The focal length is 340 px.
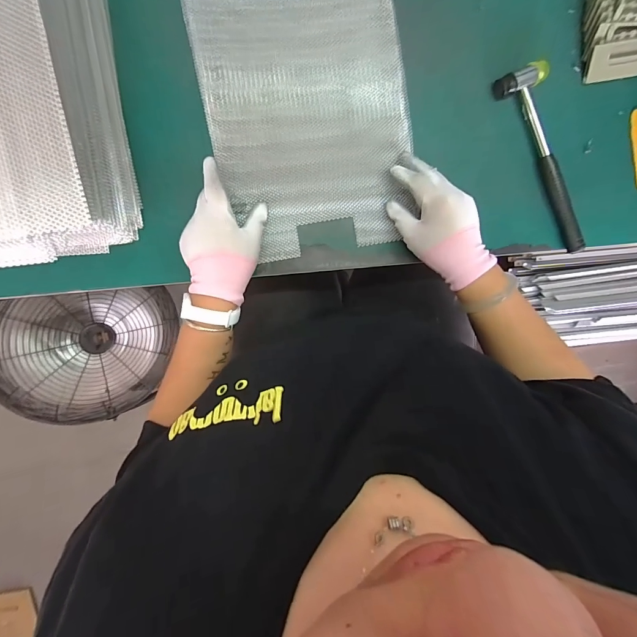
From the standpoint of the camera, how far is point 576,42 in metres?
0.410

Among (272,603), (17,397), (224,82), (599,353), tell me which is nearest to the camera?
(272,603)

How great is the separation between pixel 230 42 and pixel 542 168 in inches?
16.42

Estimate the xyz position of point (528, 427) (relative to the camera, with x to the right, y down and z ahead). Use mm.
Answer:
(150, 76, 250)

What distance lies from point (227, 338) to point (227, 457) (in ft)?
0.594

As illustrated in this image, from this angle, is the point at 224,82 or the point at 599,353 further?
the point at 599,353

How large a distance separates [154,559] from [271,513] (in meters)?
0.068

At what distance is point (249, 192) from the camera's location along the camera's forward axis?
1.384ft

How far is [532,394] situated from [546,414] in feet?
0.102

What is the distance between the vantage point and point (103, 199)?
0.371 metres

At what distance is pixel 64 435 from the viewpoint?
1675 millimetres

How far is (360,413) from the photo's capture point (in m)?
0.256

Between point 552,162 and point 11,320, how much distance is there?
1095mm

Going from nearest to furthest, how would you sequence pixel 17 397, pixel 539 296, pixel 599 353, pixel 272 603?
pixel 272 603, pixel 539 296, pixel 17 397, pixel 599 353

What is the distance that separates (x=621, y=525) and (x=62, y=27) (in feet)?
1.968

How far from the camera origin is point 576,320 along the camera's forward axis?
25.31 inches

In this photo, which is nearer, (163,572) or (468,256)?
(163,572)

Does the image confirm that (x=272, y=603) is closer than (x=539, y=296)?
Yes

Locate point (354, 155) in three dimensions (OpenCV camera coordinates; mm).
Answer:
(47, -214, 430)

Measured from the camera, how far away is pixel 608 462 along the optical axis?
0.223 meters

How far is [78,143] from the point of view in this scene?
338mm

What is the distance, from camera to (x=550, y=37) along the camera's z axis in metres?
0.421

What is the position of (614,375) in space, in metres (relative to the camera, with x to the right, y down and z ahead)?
(0.821, 0.153, 0.960)
